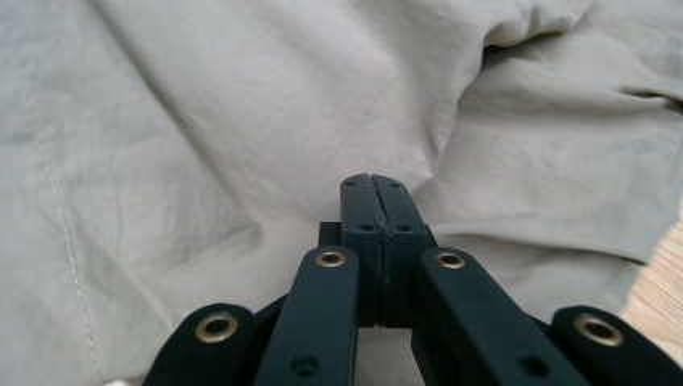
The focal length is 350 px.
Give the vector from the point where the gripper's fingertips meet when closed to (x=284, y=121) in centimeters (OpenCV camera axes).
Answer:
(-3.9, -4.5, 7.6)

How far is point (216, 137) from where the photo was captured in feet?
0.612

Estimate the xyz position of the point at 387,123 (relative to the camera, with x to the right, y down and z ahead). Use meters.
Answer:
(0.025, -0.038, 0.191)

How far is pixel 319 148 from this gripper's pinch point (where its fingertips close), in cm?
8.3

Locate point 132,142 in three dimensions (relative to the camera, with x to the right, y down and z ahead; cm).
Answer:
(-11.1, -2.7, 18.5)

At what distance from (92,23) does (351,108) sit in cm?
15.8

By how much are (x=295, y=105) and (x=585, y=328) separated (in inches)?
6.42

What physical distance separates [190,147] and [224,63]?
5.1 centimetres

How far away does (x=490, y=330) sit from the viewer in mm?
57

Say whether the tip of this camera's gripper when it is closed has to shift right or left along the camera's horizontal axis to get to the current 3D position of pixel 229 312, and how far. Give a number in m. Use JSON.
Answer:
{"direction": "left", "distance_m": 0.029}

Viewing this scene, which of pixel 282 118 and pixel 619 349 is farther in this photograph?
pixel 282 118

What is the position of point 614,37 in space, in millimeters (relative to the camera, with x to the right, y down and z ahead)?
(175, -99, 222)

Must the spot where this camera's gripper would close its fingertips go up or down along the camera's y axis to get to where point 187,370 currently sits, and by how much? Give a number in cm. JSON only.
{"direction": "down", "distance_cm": 2.0}

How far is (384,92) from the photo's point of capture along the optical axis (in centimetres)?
19.3

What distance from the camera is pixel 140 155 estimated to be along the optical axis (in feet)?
0.601

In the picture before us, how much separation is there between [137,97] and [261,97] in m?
0.070

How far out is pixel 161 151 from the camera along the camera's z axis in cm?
18.5

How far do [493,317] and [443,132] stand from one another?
0.455ft

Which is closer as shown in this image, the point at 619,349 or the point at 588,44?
the point at 619,349

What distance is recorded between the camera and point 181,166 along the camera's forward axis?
0.184m

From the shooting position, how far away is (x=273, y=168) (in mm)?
185

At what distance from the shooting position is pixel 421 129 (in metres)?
0.189

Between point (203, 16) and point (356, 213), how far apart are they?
0.173 meters

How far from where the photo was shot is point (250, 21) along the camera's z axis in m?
0.201

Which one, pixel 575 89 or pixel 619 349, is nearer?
pixel 619 349
